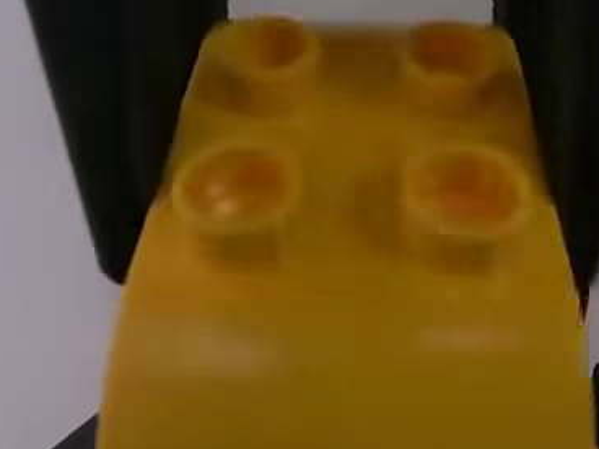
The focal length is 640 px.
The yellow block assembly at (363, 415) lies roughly 0.046 meters from the fingertips.
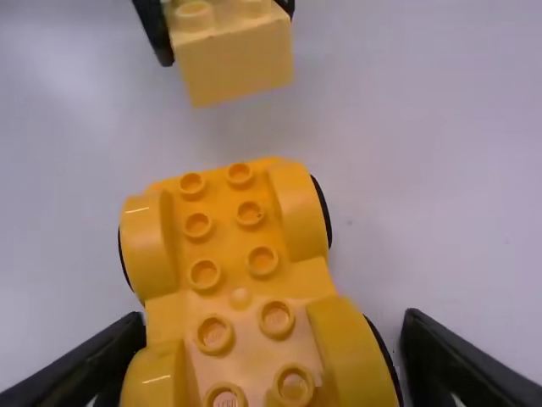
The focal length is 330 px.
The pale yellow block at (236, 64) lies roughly 0.076 meters from the fingertips.
